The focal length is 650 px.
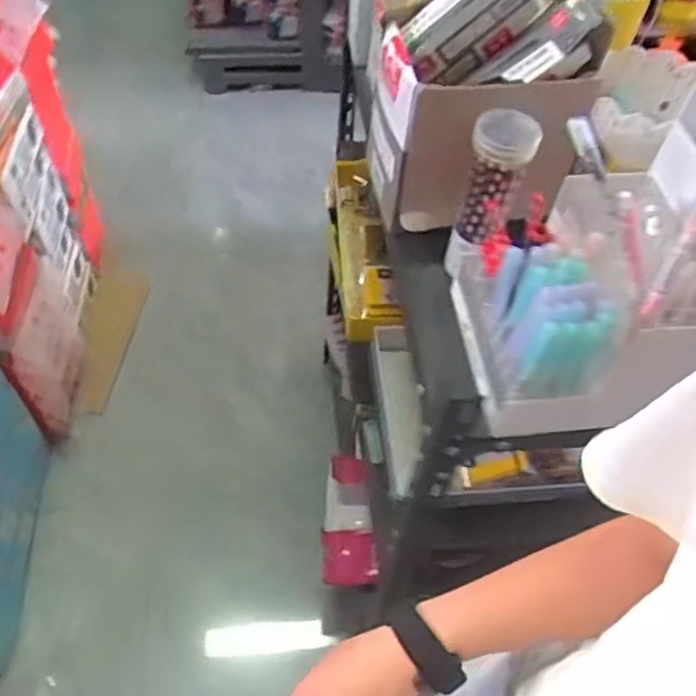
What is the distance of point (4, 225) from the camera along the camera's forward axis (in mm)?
1220

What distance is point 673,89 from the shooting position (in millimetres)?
670

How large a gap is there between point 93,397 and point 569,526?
5.179 feet

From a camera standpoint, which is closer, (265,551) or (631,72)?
(631,72)

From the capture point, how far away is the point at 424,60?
26.20 inches

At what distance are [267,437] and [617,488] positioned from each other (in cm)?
133.3

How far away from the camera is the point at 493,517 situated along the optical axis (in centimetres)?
80.4

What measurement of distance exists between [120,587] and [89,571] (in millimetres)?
90

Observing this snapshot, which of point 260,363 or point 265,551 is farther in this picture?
point 260,363

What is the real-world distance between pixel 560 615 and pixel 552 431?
19.5cm

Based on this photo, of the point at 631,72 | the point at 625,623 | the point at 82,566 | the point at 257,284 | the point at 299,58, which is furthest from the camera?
the point at 299,58

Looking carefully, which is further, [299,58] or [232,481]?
[299,58]

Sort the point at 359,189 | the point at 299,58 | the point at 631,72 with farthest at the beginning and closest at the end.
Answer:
1. the point at 299,58
2. the point at 359,189
3. the point at 631,72

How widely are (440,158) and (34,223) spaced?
105.0 centimetres

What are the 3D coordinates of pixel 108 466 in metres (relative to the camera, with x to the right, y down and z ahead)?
(-0.578, 0.285, 1.565)

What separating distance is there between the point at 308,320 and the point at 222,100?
0.88m

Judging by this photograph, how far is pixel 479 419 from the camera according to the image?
1.878 ft

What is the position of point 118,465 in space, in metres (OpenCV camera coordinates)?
(-0.559, 0.286, 1.580)

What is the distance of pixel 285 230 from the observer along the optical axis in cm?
188.1

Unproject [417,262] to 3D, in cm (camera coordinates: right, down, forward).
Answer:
(7.9, -9.8, 73.9)

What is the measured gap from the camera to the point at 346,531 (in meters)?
1.24

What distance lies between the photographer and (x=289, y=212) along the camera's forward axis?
1.88m

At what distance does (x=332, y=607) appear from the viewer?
125.9cm
